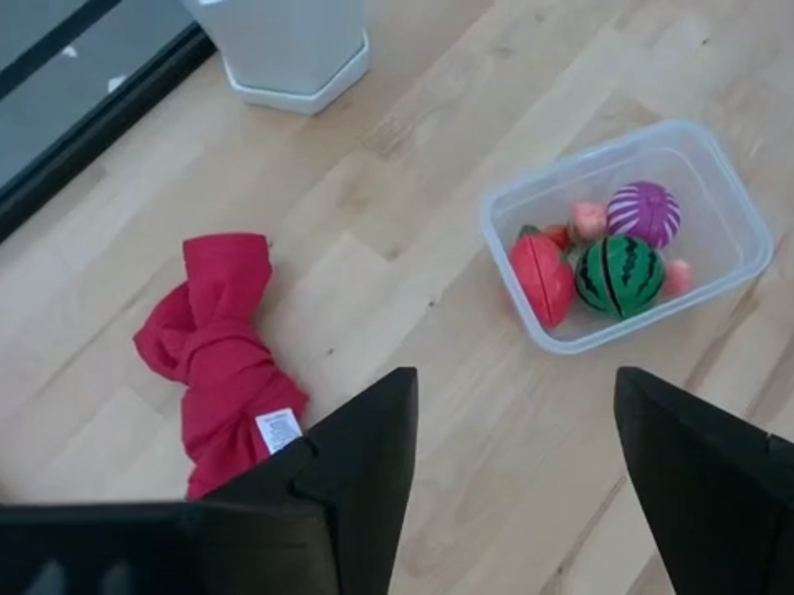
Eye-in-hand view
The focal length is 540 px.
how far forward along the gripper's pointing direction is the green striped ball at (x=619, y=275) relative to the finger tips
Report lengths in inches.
9.9 in in the pointing direction.

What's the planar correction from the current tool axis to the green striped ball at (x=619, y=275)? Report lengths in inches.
It's 3.5 in right and 2.0 in down in the gripper's frame.

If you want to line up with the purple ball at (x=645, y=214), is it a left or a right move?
Confirmed: right.

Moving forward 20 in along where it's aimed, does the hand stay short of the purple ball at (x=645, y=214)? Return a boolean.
False

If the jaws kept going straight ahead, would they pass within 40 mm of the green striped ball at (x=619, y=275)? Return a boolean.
False

